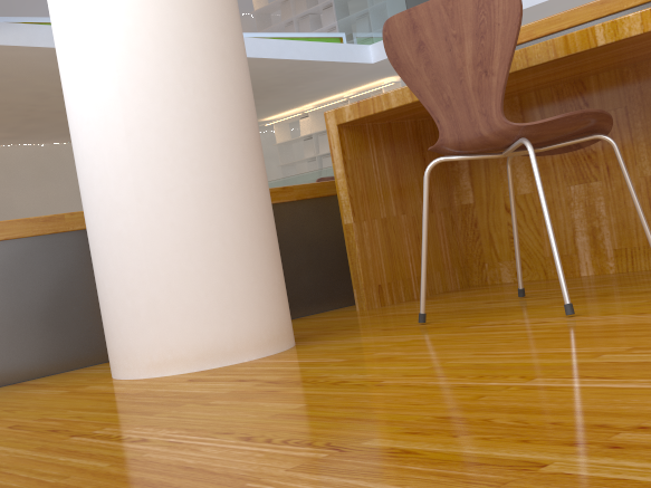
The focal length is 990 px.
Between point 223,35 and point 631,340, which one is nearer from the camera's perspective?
point 631,340

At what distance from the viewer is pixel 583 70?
8.58ft

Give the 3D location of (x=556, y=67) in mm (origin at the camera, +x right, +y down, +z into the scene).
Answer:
(568, -434, 2455)

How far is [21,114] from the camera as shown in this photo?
12.2 metres

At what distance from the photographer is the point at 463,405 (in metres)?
1.24

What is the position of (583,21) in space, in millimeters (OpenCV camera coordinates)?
(724, -624, 2805)

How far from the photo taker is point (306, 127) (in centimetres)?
1475

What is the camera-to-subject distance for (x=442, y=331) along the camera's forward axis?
6.82 ft

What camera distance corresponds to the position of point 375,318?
2.61 meters

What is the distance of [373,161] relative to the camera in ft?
9.83

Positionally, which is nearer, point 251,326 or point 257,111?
point 251,326

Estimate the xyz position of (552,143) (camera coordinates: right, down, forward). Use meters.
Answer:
(0.52, -0.23, 2.31)

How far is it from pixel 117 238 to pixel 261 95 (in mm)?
10939

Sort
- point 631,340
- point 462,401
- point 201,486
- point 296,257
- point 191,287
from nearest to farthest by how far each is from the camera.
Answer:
point 201,486 < point 462,401 < point 631,340 < point 191,287 < point 296,257

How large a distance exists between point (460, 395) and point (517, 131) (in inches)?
35.3

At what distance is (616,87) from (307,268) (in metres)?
1.06

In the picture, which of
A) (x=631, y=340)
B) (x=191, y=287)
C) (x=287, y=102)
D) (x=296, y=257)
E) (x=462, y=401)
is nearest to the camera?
(x=462, y=401)

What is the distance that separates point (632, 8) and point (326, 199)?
108 centimetres

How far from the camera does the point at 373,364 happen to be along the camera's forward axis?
1746 mm

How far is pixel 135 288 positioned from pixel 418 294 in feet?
3.88

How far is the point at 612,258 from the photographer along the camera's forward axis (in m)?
2.79

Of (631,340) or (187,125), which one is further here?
(187,125)

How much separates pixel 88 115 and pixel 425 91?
737 millimetres
